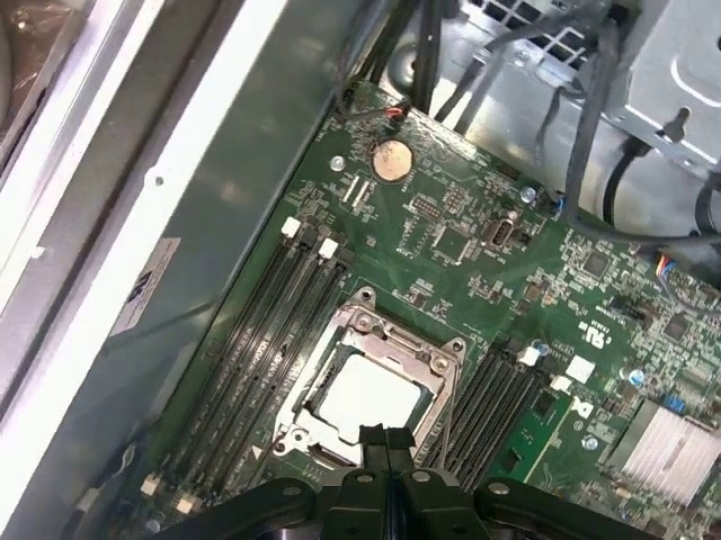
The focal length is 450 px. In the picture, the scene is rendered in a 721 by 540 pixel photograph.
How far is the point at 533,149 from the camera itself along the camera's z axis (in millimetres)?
249

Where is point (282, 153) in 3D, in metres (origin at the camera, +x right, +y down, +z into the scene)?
(-0.034, -0.054, 0.195)

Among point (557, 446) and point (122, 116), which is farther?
point (557, 446)

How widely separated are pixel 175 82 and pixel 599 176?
9.50 inches

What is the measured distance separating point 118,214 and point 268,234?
150 mm

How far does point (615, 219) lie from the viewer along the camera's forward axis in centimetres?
25.4

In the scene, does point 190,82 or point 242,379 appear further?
point 242,379

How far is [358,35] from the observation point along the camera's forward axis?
0.212 metres

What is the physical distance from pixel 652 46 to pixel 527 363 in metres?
0.146

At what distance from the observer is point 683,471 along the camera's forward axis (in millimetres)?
242

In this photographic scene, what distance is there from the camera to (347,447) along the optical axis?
0.776ft

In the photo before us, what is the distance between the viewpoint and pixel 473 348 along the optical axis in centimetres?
24.3

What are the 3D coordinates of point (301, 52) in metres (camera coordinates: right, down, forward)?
(-0.019, -0.073, 0.145)

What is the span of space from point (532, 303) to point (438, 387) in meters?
0.069

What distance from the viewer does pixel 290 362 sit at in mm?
237

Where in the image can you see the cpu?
(366, 394)

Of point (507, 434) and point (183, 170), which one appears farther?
point (507, 434)

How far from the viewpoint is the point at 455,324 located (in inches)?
9.50
